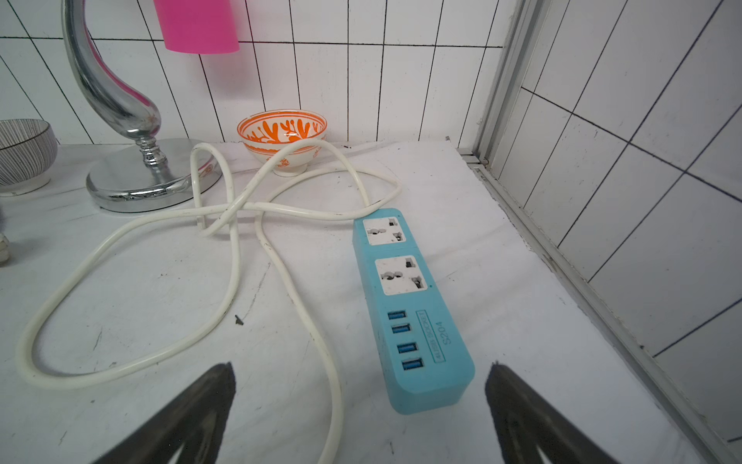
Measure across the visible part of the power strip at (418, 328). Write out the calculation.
Real span: about 15.5 cm
Edge pixels: (389, 208), (437, 407)
Apparent span = sqrt((437 - 389)^2 + (407 - 208)^2) = 205 px
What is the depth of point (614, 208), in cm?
24.6
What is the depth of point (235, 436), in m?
0.148
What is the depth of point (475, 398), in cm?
16.3
